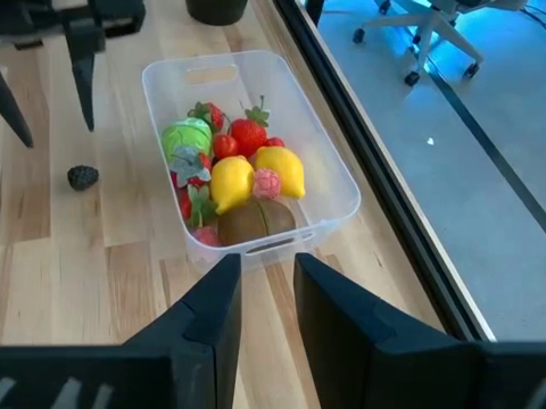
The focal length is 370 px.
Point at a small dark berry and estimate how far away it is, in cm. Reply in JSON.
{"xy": [83, 175], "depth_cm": 33.6}
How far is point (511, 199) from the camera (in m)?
1.530
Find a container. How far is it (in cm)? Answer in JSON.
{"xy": [226, 80], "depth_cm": 39.3}
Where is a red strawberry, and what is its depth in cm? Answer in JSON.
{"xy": [206, 111], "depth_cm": 37.1}
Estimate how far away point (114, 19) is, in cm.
29.7
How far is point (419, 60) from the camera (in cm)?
189.0
